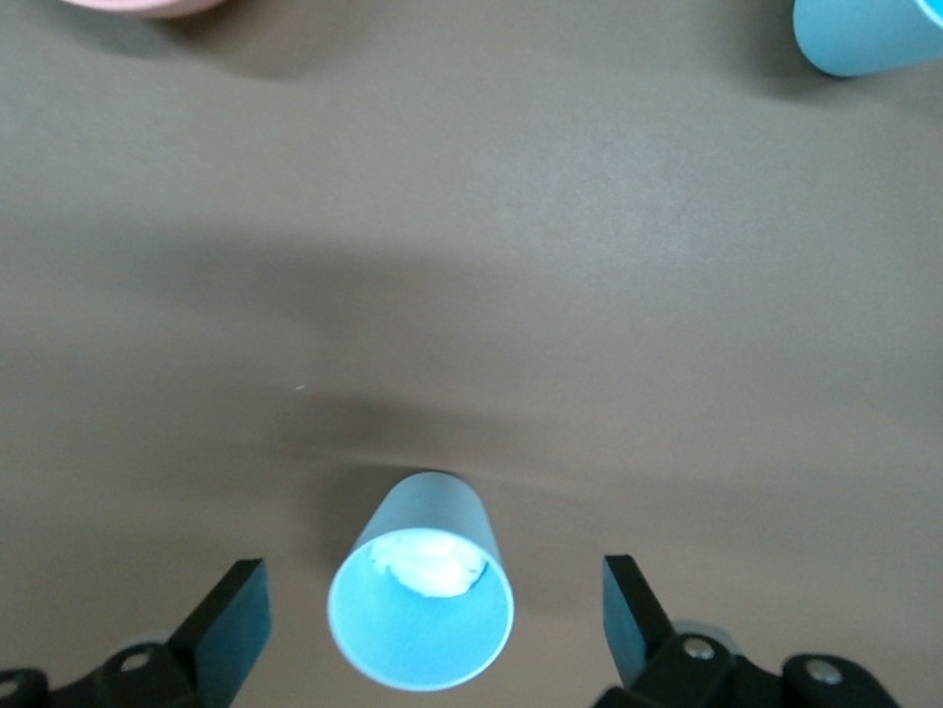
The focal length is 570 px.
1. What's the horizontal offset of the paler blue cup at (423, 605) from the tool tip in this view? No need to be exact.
Left by 13 mm.
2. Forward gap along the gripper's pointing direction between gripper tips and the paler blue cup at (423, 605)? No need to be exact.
Around 108 mm.
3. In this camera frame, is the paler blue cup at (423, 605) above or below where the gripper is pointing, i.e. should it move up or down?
Down.
